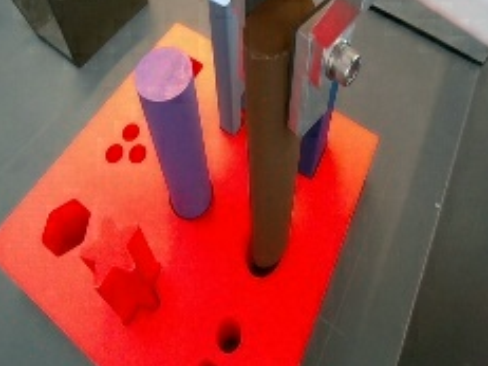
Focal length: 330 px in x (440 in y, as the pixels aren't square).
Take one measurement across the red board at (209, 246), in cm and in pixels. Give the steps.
Real size ≈ 22.6 cm
Edge pixels: (59, 161), (318, 308)
Size in the image = sqrt((318 - 59)^2 + (308 - 161)^2) = 298 px
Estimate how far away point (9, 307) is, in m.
0.27
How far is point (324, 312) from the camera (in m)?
0.27
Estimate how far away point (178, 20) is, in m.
0.44
